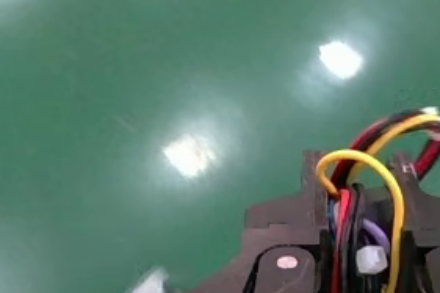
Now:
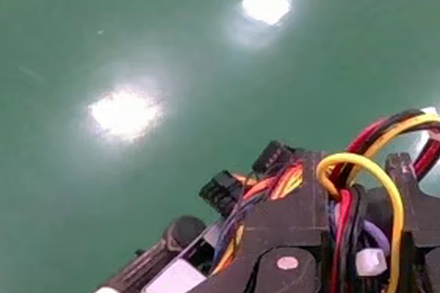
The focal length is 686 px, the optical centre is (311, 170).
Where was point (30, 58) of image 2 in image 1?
[124, 106]
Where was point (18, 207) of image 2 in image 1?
[98, 252]
